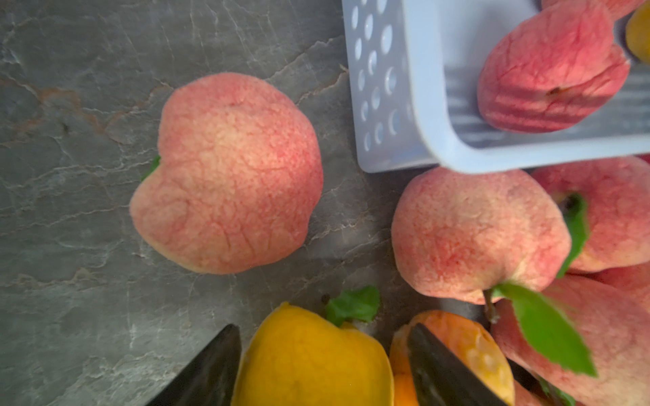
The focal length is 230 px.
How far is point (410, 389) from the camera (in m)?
0.107
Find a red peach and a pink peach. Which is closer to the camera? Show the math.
Red peach: at (222, 207), depth ≈ 7.1 cm
Pink peach: at (556, 68), depth ≈ 10.8 cm
Compare the depths: 7.1 < 10.8
Answer: red peach
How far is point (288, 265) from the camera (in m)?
0.135
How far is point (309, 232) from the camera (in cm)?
13.8
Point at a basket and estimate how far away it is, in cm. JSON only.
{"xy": [420, 45], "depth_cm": 6.0}
